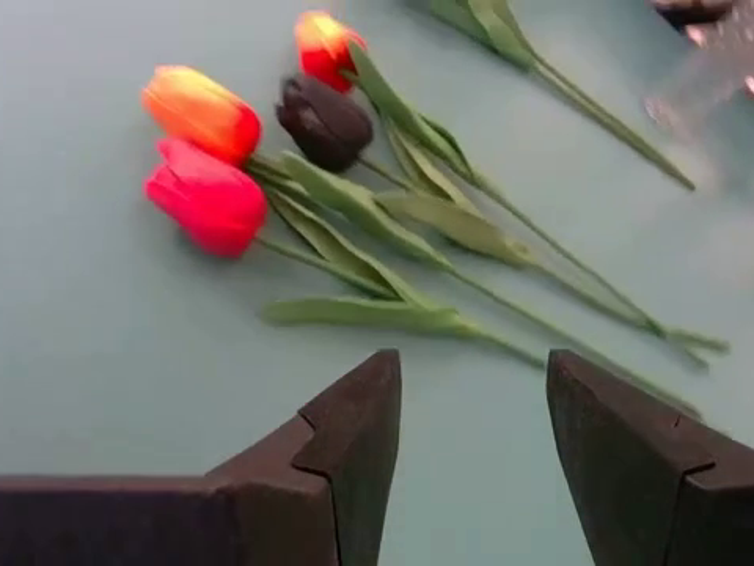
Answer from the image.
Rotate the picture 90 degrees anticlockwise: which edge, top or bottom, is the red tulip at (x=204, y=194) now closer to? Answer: bottom
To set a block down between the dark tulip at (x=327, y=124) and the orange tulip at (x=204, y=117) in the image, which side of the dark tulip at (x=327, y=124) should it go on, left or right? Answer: left
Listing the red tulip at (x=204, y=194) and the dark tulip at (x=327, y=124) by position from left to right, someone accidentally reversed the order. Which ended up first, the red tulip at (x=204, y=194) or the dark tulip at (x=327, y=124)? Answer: the dark tulip
